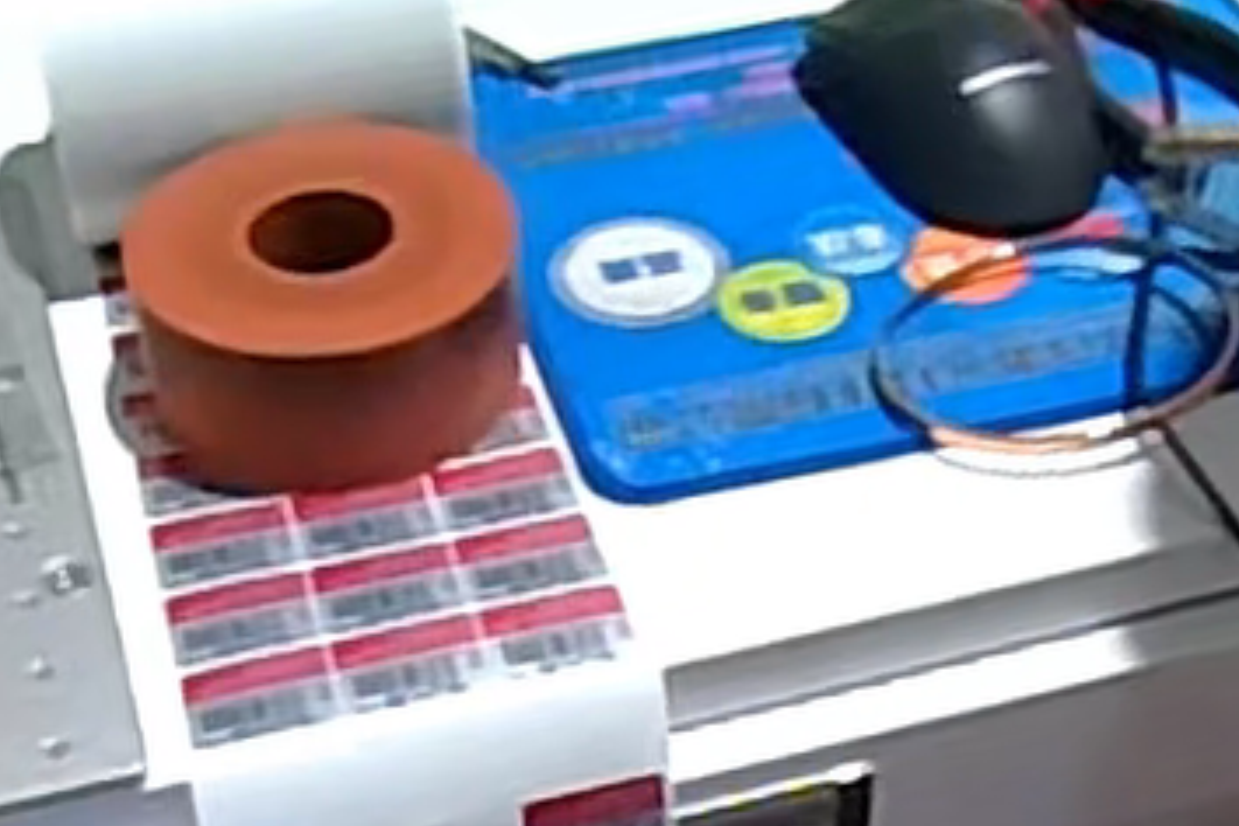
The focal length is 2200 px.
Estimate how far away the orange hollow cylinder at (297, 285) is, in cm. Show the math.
Edge pixels: (128, 308), (516, 308)
Real size ≈ 10.2 cm
Apparent size = 516 − 128 = 388 px
Distance = focal length × real size / apparent size = 2200 × 10.2 / 388 = 57.8 cm
